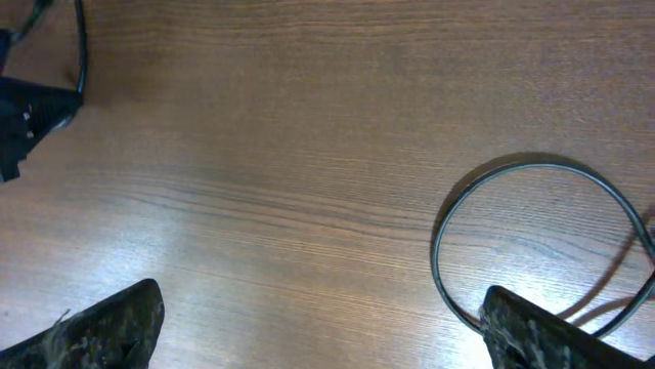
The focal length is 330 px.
what depth is the spot at (36, 206) at
Roughly is fine.
It's roughly 41 cm from the lens.
what depth is the spot at (48, 75) at
Roughly is fine.
It's roughly 37 cm from the lens.
what depth is the spot at (525, 211) at
Roughly is fine.
It's roughly 27 cm from the lens.
what depth is the spot at (416, 192) at
Roughly is fine.
It's roughly 29 cm from the lens.
what depth is the spot at (32, 49) at
Roughly is fine.
It's roughly 37 cm from the lens.
